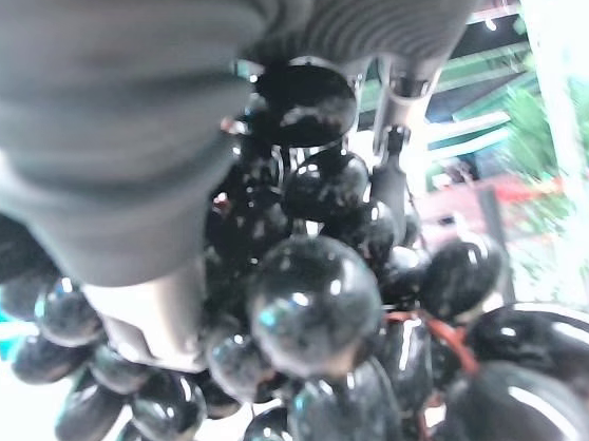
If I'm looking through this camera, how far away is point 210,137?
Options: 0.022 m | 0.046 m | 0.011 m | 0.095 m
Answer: 0.095 m
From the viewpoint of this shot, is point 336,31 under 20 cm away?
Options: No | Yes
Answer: Yes
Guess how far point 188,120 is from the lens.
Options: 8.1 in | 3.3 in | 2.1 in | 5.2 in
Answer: 3.3 in
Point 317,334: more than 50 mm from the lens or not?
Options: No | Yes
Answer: Yes
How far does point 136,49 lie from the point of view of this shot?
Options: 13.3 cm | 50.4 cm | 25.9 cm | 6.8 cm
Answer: 6.8 cm
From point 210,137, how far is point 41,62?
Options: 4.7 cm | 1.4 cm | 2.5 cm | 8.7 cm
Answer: 4.7 cm
